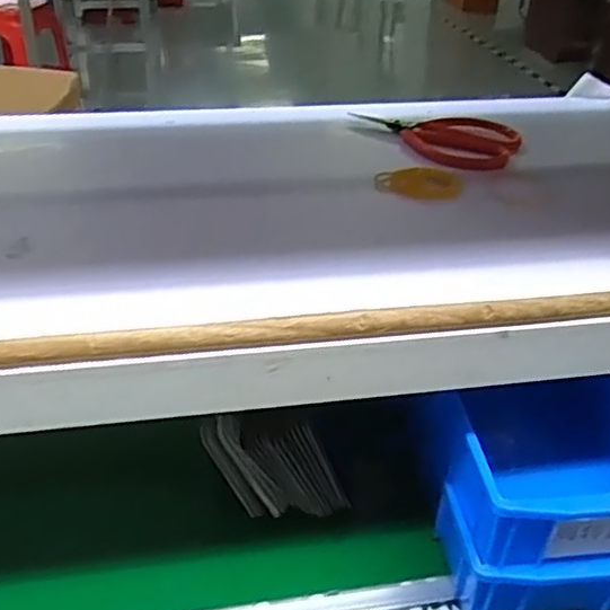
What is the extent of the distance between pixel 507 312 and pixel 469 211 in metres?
0.117

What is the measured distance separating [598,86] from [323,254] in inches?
12.13

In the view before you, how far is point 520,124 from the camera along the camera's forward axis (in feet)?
2.357

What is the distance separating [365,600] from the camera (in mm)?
486

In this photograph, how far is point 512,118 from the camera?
0.727 meters

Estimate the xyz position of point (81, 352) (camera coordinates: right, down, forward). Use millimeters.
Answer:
(-105, 22, 331)

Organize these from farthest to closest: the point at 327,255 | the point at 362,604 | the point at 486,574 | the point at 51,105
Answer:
the point at 51,105
the point at 327,255
the point at 362,604
the point at 486,574

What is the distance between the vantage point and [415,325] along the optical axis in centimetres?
36.6

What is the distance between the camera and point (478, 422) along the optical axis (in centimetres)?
53.4

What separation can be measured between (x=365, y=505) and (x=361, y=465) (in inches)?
1.26

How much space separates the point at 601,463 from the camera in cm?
52.0

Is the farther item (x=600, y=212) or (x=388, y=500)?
(x=388, y=500)

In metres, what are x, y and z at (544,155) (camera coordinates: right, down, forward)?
(0.235, -0.148, 0.698)

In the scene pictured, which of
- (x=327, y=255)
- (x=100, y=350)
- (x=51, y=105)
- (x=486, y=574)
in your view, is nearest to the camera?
(x=100, y=350)

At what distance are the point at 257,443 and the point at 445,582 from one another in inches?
6.44

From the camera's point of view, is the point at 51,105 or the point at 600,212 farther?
the point at 51,105

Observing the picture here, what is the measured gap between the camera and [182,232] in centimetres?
62.3

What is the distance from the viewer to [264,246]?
58.9 centimetres

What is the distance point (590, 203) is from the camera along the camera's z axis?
18.82 inches

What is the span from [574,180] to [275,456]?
0.279 m

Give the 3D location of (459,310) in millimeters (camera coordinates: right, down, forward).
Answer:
(80, 3, 368)

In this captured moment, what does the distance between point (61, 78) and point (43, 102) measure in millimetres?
68

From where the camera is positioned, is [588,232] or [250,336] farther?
[588,232]
